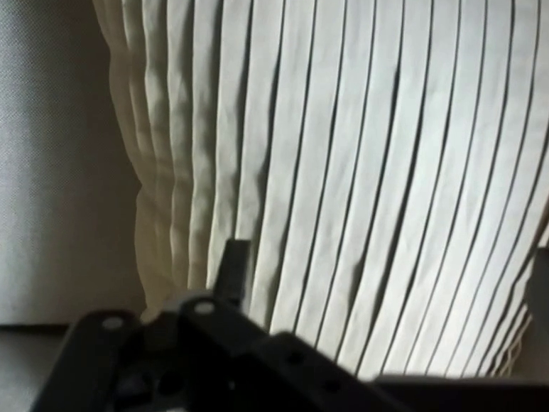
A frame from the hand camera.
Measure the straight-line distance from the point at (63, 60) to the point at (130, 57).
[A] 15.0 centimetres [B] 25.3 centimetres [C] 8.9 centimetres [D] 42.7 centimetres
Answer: C
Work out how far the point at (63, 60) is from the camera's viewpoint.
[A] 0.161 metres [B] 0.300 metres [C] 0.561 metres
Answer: B
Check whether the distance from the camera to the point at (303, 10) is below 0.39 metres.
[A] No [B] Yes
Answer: B
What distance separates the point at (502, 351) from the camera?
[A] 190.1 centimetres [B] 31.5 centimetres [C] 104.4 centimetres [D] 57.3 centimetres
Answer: B
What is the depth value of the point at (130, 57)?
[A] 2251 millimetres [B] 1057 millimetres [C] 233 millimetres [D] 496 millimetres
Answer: C
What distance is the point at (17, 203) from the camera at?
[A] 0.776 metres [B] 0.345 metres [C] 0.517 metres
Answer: B
